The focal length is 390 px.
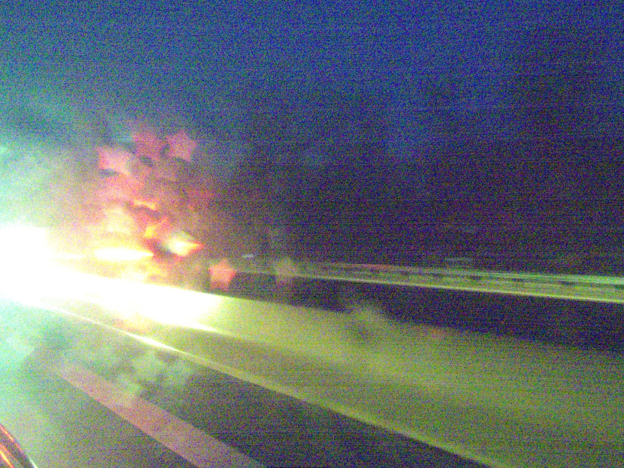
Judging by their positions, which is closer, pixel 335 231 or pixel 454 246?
pixel 335 231

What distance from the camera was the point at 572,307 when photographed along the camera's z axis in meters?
3.74

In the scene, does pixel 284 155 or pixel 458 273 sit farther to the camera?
pixel 458 273

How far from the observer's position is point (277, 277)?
21.5ft

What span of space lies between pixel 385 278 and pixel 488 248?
38.4 meters

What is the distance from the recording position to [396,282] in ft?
17.0

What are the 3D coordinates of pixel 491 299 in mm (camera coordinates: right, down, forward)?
(1930, 684, 4262)

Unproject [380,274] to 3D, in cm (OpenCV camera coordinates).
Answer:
(91, 52, 522)

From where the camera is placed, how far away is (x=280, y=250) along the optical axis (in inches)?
2272

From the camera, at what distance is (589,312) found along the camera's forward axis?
11.7 feet

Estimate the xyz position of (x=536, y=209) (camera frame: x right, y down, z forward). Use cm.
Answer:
(1439, -152, 2543)

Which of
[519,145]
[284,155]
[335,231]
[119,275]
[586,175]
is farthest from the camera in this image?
[335,231]

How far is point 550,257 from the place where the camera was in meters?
28.4

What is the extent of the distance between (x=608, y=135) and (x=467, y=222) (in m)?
18.5

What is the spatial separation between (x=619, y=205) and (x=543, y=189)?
50.9 feet

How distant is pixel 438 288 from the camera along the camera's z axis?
183 inches

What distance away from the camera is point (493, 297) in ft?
13.4

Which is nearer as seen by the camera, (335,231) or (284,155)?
(284,155)

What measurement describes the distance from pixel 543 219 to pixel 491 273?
8.45 metres

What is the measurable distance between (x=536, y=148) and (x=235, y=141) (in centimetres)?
2739

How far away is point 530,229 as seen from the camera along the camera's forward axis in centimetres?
2607

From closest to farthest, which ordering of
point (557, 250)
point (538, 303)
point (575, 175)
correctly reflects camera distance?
point (538, 303)
point (575, 175)
point (557, 250)

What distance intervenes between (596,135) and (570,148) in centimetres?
186
